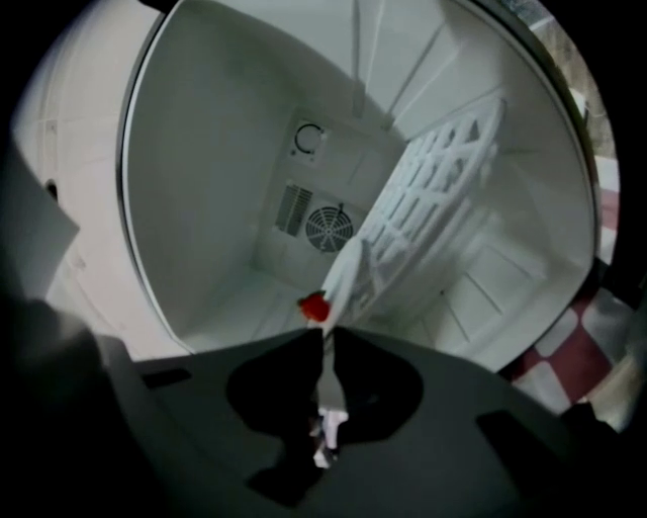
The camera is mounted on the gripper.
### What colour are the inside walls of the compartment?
The inside walls are white.

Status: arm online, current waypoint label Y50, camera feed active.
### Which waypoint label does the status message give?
The status message gives the waypoint label Y50.

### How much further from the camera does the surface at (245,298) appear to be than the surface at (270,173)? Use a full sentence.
Subtracting the depth of the surface at (270,173) from that of the surface at (245,298) gives 4.5 cm.

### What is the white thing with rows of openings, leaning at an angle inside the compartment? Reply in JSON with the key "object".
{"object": "slotted plastic rack"}

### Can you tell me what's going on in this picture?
A gripper is reaching into a white, box-like compartment with vents on its back wall, where a slotted rack leans at an angle and a small red item sits near the gripper's tip.

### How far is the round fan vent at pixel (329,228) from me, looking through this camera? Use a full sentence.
The round fan vent at pixel (329,228) has a depth from the camera of 25.0 cm.

